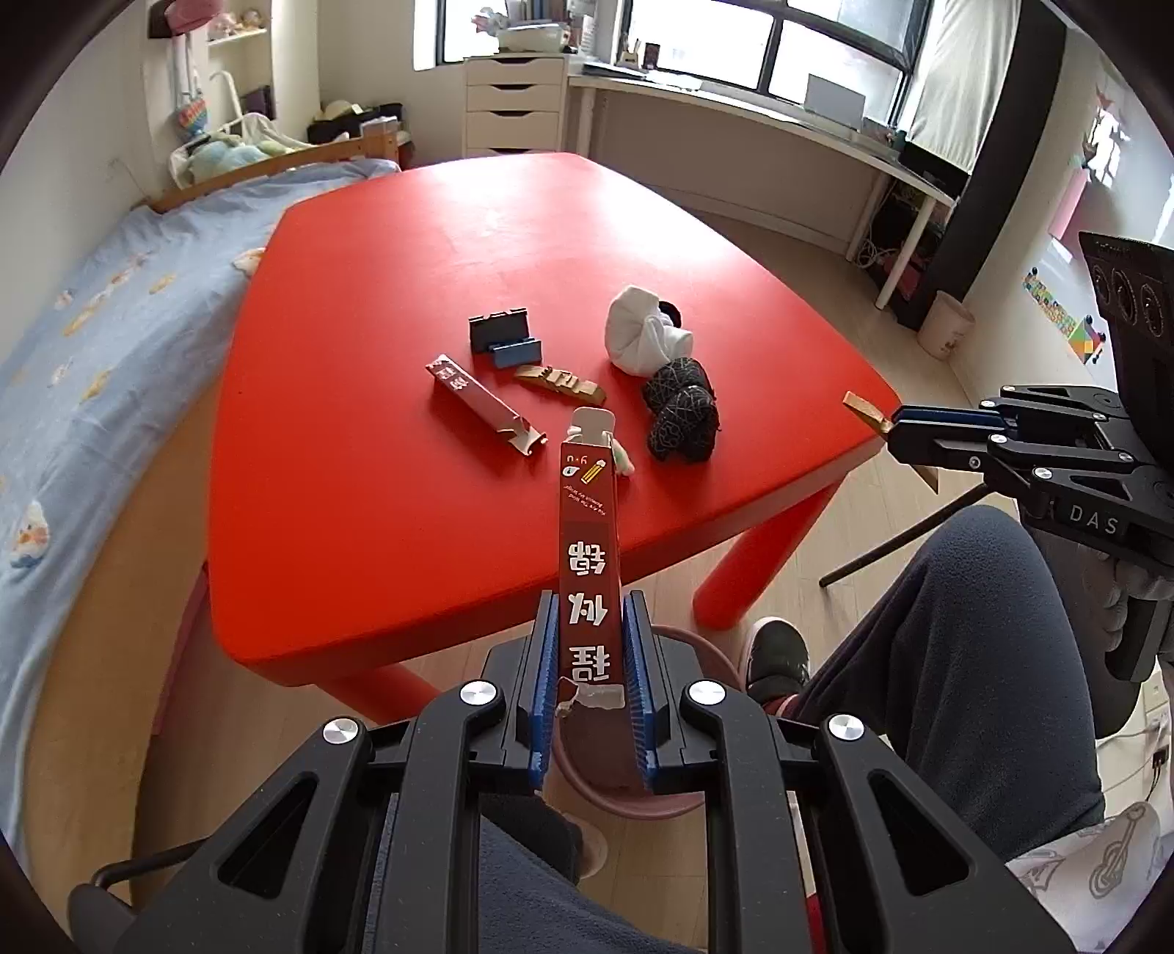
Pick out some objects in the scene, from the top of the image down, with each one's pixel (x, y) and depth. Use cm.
1. white crumpled cloth: [640, 340]; 26.5 cm
2. black sneaker: [777, 667]; 59.7 cm
3. pink trash bin: [593, 750]; 54.0 cm

